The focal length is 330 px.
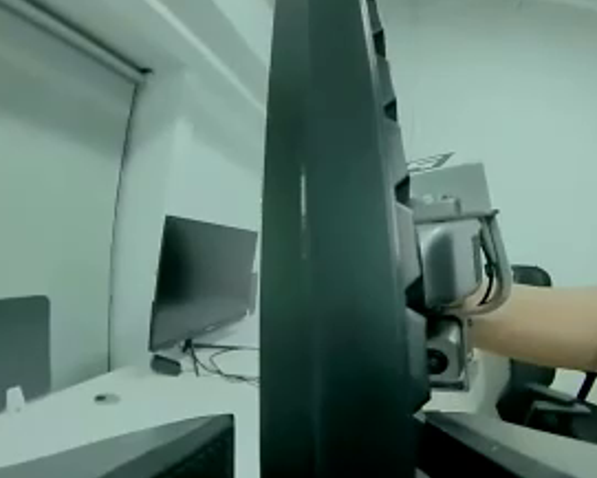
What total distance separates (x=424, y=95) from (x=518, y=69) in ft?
2.176

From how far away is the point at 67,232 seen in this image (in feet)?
3.242

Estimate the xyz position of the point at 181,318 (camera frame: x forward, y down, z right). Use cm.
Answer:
(95.1, 23.3, -34.9)

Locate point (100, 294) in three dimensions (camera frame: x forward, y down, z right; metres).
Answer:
(1.145, 0.198, -0.741)

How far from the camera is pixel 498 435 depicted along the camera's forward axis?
77 millimetres

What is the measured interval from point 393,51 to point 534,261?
62.11 inches

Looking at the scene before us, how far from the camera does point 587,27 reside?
159.5 centimetres

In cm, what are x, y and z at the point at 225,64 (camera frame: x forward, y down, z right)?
(137.9, -76.8, -32.6)

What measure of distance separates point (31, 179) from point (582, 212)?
2.648 meters

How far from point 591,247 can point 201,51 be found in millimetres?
2346

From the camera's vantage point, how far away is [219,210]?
1.487 meters

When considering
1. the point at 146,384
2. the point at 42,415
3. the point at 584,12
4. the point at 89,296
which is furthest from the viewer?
the point at 584,12

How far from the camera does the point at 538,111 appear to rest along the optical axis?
5.637 feet

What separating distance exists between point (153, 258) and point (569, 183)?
227.7cm

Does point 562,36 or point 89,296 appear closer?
point 89,296

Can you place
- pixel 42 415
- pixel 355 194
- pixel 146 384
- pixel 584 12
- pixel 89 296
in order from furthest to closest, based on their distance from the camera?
pixel 584 12 > pixel 89 296 > pixel 146 384 > pixel 42 415 > pixel 355 194

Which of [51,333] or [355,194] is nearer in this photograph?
[355,194]

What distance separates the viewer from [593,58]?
1.596 metres

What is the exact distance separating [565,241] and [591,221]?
0.225 m

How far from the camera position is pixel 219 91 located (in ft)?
4.557

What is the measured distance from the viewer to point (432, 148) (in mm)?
1883

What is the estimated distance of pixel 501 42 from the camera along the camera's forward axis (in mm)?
1762

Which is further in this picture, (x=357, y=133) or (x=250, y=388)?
(x=250, y=388)
